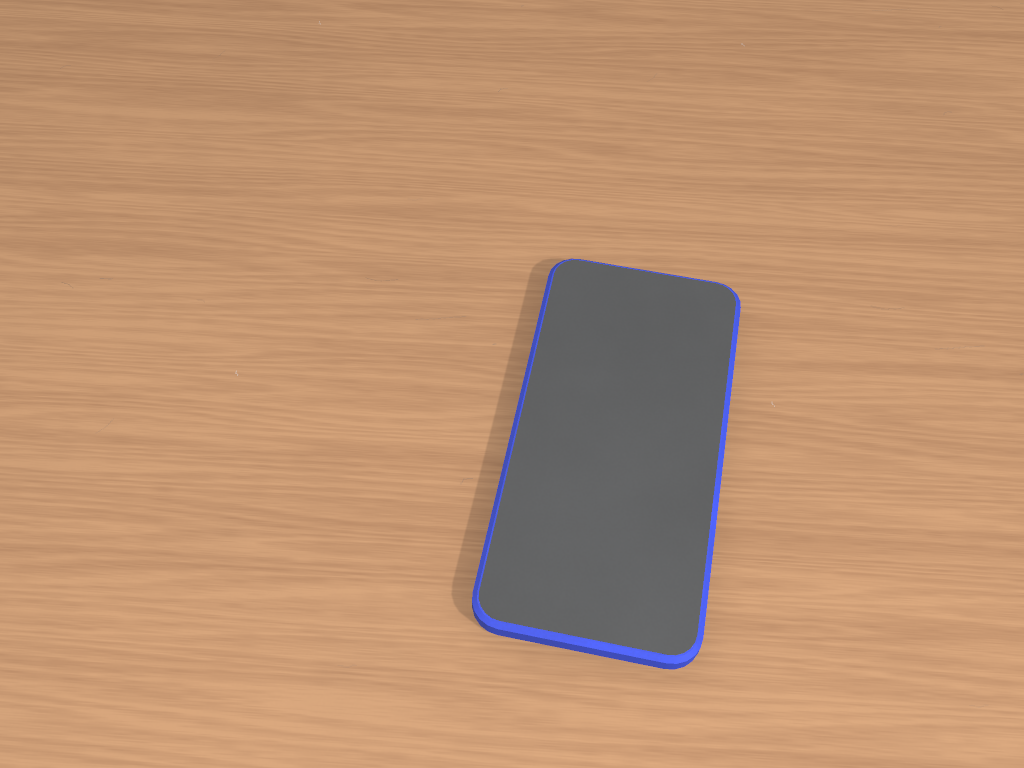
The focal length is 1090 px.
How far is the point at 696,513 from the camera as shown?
0.34 metres

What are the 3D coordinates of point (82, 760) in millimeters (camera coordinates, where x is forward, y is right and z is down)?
(303, -119, 105)

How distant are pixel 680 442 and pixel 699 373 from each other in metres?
0.03

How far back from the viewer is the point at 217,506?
1.137 feet

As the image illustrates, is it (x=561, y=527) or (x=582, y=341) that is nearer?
(x=561, y=527)

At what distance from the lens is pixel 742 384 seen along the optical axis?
375 mm

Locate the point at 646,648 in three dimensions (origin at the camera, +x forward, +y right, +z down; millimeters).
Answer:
(315, 39, 76)

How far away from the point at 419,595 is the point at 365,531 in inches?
1.09

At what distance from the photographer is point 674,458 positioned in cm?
34.9

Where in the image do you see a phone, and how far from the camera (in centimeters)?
[614, 467], 34.7 centimeters

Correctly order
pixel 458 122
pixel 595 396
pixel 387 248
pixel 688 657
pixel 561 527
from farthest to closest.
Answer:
pixel 458 122
pixel 387 248
pixel 595 396
pixel 561 527
pixel 688 657

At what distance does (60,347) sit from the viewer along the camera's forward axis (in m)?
0.38

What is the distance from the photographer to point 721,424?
14.03 inches

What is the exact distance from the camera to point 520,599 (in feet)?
1.06

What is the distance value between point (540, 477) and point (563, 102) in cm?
18.0

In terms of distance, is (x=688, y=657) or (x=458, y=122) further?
(x=458, y=122)

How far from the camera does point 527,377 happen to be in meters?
0.37

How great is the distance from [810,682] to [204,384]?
0.22 meters
